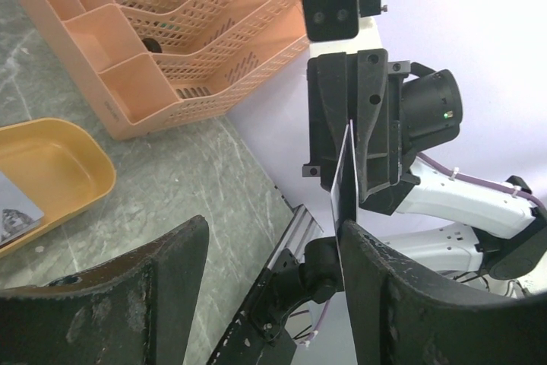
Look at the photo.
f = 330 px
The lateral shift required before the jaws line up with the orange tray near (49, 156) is 26 cm left.
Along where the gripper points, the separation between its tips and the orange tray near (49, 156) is 17 cm.
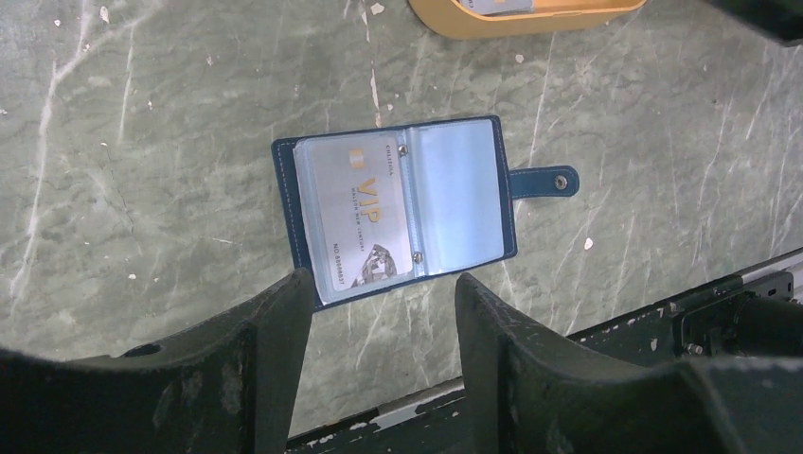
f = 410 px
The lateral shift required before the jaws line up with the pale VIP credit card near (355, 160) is 2 cm left.
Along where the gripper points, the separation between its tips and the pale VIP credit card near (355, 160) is 10 cm.
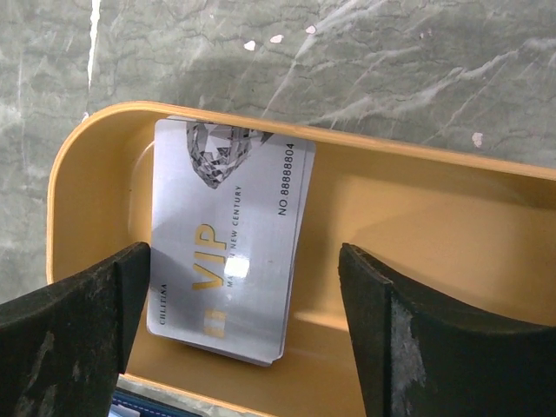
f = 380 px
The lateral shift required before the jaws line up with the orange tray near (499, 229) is 10 cm right.
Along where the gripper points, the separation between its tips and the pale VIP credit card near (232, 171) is 1 cm.
